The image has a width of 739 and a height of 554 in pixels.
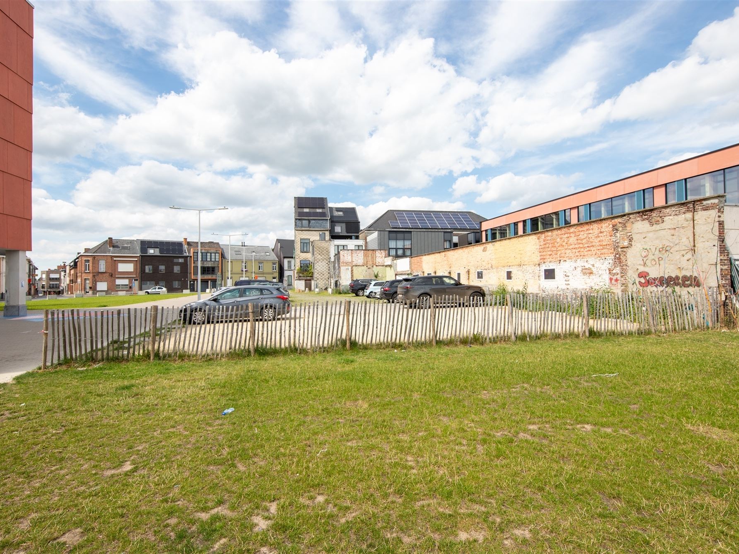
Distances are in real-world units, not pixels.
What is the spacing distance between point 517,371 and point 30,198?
89.2 feet

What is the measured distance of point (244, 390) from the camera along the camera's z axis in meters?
6.49

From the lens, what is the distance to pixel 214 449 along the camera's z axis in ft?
14.0

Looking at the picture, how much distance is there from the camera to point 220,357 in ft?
30.7

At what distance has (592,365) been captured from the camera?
7.98m

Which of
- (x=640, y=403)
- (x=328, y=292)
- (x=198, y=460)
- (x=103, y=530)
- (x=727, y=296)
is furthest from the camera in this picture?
(x=328, y=292)

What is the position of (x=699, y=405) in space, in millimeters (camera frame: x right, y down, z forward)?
(4408, 1722, 5527)

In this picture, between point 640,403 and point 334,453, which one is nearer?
point 334,453

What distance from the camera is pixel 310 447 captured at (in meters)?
4.31

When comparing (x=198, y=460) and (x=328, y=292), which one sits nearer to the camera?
(x=198, y=460)

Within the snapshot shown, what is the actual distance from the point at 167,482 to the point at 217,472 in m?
0.43

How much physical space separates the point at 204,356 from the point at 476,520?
7.84 metres

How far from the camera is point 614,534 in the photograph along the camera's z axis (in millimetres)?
2884

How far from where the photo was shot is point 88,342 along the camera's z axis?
33.7ft

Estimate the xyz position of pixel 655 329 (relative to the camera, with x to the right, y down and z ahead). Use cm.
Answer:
(858, 157, 1237)

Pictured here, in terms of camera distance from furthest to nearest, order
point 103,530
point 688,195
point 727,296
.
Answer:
point 688,195, point 727,296, point 103,530

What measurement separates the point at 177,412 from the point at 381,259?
45.1 meters

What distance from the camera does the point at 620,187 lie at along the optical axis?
31.7m

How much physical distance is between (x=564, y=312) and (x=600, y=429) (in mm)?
7898

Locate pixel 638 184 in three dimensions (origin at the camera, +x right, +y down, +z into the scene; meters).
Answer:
(19.70, -6.79, 30.11)

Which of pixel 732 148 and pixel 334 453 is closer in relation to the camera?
pixel 334 453

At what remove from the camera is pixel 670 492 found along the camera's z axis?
11.2 feet

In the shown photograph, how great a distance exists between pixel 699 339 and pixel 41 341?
19.8 m
